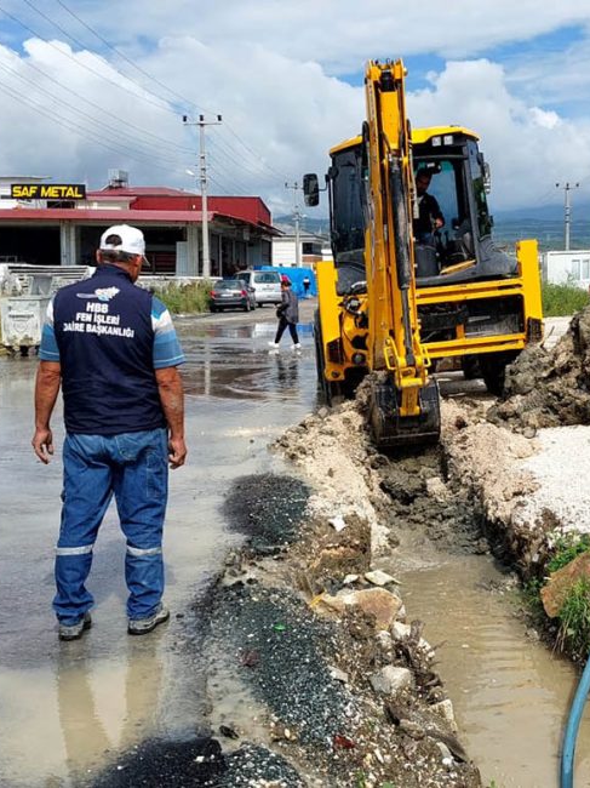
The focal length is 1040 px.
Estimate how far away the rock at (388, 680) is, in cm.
459.8
